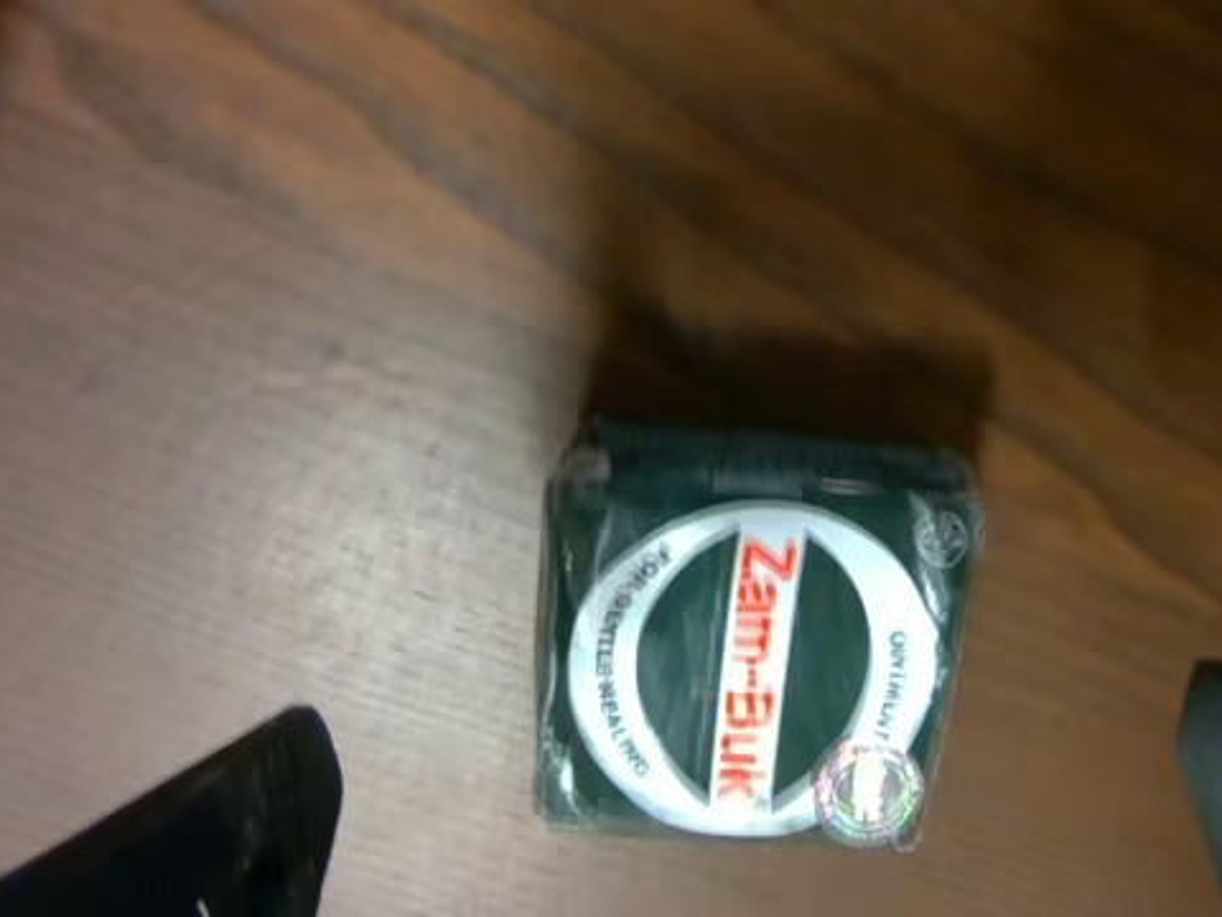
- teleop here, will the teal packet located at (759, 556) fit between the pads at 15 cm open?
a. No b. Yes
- b. Yes
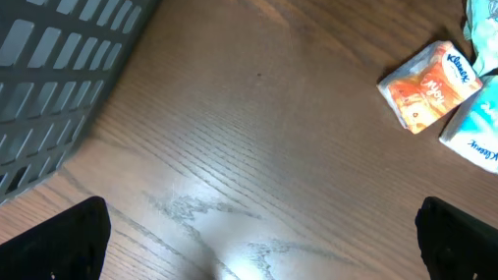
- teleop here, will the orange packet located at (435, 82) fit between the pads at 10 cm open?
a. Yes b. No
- a. Yes
